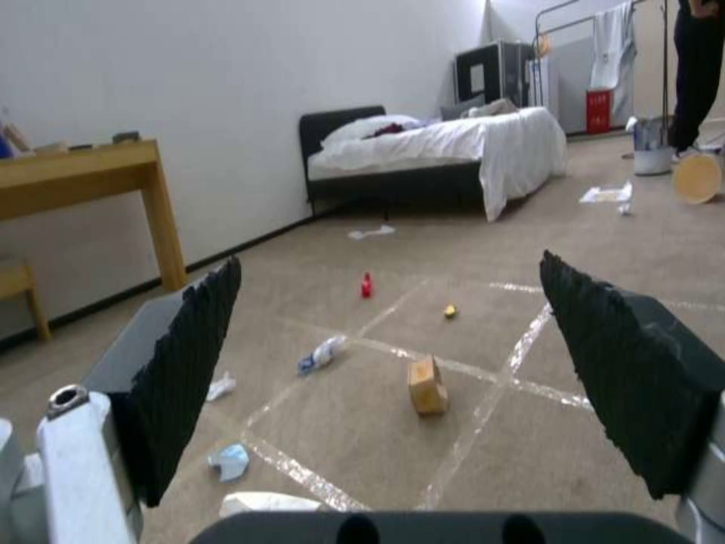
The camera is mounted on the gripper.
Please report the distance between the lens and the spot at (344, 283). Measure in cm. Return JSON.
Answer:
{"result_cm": 205.8}
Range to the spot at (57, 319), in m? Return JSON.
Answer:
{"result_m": 2.320}
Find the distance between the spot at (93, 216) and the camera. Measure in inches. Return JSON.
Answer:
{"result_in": 97.2}
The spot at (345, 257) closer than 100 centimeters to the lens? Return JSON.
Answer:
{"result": false}
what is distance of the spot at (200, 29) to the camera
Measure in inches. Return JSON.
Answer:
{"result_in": 116.8}
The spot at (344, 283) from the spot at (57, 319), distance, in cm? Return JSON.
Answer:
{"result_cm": 186.8}
